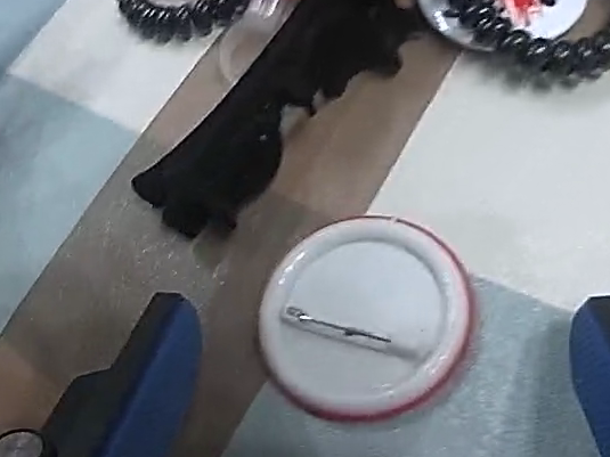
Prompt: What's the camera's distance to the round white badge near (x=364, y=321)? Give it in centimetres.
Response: About 13 centimetres

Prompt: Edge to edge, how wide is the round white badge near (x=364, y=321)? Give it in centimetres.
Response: About 4 centimetres

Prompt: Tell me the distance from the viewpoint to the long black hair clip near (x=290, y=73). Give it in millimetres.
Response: About 152 millimetres

